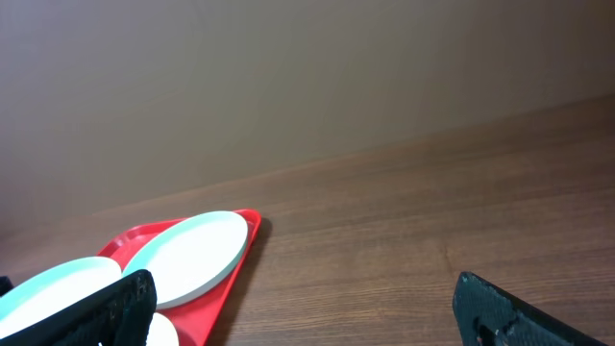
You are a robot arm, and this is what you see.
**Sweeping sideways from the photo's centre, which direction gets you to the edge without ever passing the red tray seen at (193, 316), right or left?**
Right.

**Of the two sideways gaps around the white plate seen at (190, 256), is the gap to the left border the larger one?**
No.

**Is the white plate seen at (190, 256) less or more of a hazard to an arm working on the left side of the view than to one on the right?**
More.

